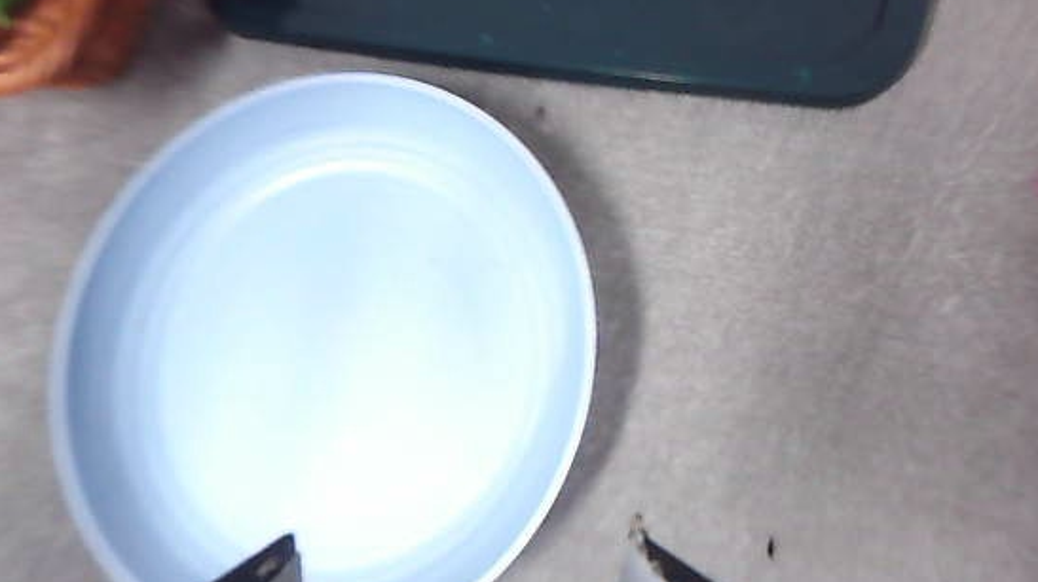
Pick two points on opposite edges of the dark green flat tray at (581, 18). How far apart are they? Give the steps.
Physical size ≈ 25.6 cm
Edge pixels: (222, 23), (928, 23)
Size in pixels = 928 − 222 = 706 px
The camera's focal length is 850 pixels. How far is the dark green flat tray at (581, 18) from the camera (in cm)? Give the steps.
Distance = focal length × physical size ÷ size in pixels = 850 × 25.6 ÷ 706 = 30.8 cm
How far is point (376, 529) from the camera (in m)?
0.30
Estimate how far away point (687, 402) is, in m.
0.27
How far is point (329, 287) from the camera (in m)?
0.32
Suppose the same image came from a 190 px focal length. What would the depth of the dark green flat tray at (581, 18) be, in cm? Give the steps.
Distance = focal length × physical size ÷ size in pixels = 190 × 25.6 ÷ 706 = 6.9 cm
